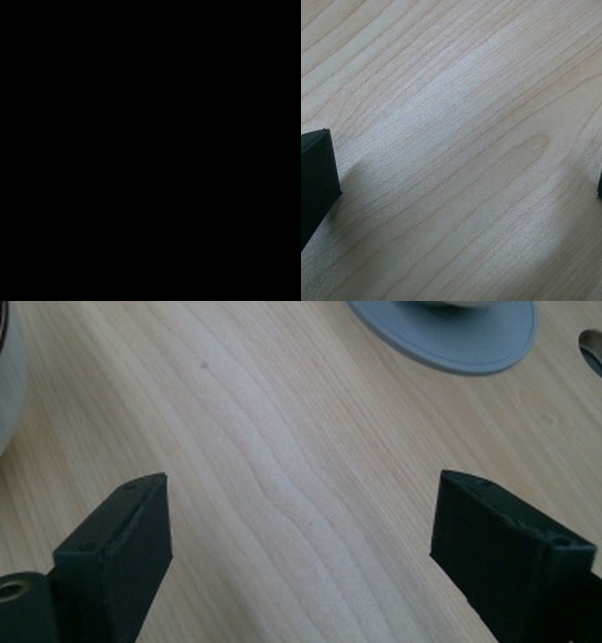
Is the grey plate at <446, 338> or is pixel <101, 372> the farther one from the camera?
the grey plate at <446, 338>
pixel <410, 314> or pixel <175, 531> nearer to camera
pixel <175, 531>
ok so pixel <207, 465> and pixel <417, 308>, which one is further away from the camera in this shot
pixel <417, 308>
